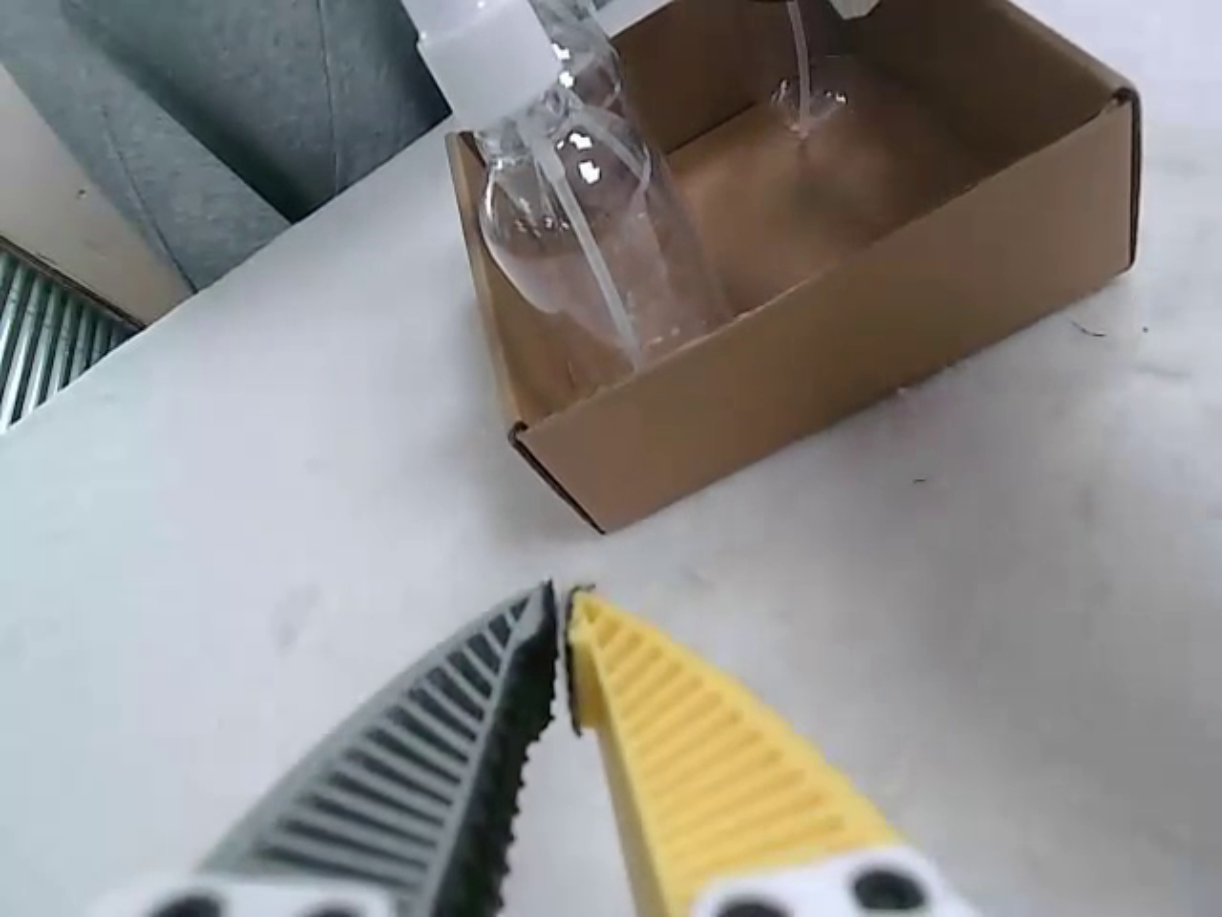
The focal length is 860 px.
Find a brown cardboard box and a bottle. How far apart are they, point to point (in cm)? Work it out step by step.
Brown cardboard box: at (961, 201), depth ≈ 20.0 cm
Bottle: at (587, 230), depth ≈ 20.1 cm
Offset across the image ≈ 8.7 cm
Depth offset = 20.1 - 20.0 = 0.1 cm
Total distance = √(offset across the image² + depth offset²) = √(8.7² + 0.1²) = 8.7 cm
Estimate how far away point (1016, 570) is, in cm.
19.0
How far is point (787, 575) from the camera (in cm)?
21.4
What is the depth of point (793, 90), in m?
0.324
